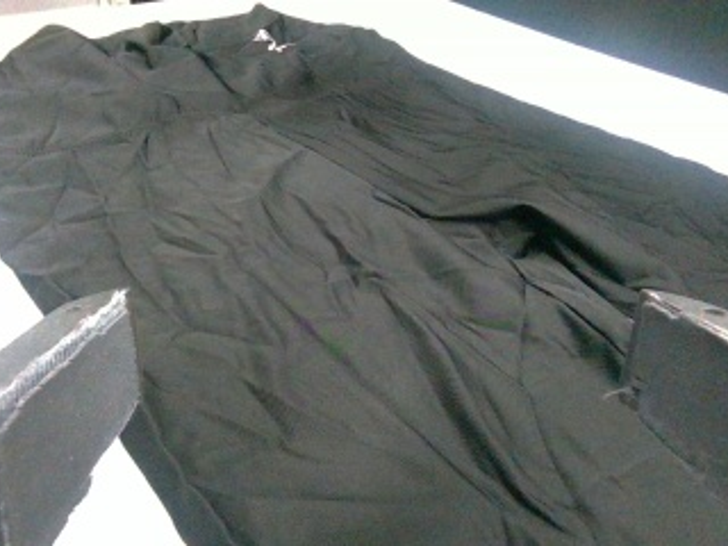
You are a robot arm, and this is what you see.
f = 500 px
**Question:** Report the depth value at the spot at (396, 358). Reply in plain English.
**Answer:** Roughly 7.3 in.

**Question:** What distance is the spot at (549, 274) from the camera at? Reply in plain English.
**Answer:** Close to 9.3 in.

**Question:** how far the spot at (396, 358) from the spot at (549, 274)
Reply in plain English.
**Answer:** Best guess: 3.7 in.

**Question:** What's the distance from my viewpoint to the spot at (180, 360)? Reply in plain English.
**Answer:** 6.6 in, roughly.

